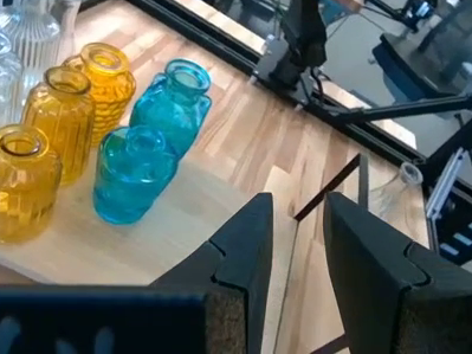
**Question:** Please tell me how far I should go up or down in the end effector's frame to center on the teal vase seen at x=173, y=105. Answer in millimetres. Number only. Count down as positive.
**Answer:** 36

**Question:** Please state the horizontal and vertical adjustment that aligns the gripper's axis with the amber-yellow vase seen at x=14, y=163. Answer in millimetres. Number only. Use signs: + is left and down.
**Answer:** [189, 49]

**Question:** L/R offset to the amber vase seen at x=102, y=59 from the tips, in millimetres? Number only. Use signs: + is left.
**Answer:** 173

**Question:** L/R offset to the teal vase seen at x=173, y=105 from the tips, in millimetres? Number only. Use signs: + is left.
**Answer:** 103

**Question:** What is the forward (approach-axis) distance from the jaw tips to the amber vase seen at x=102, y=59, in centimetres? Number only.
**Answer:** 27.9

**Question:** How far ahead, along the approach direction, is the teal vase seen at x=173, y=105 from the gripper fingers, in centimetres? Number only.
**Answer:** 26.2

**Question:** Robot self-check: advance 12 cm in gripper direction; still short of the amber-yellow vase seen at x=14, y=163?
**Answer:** Yep

